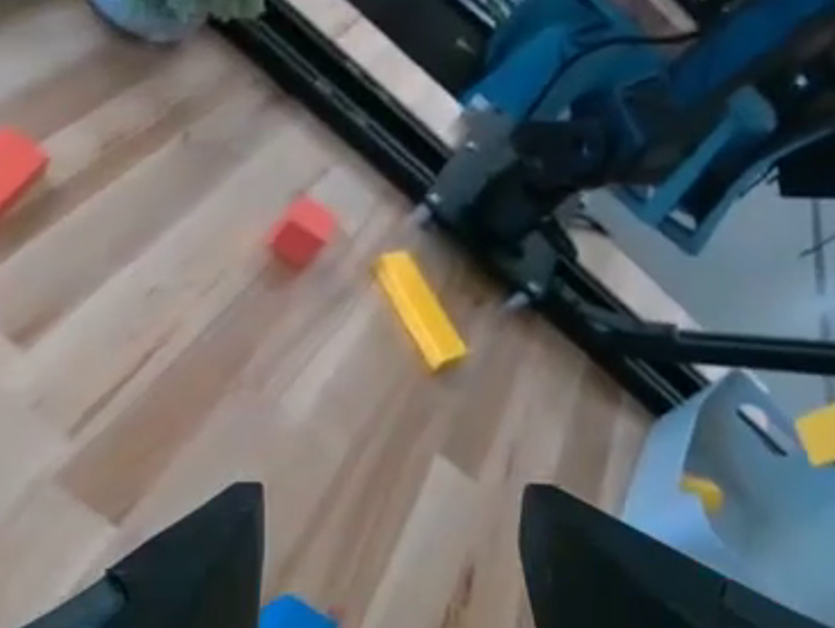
Is the small blue block left or right of the gripper, and by how much (millimeters)? Use a full sentence.
The sideways correction needed to align the end effector with the small blue block is 30 mm left.
How far does the hand need to go straight ahead to be even with the small blue block (millimeters)? Use a full sentence.
Looking down the gripper's axis, the fingertips are behind the small blue block by 187 mm.
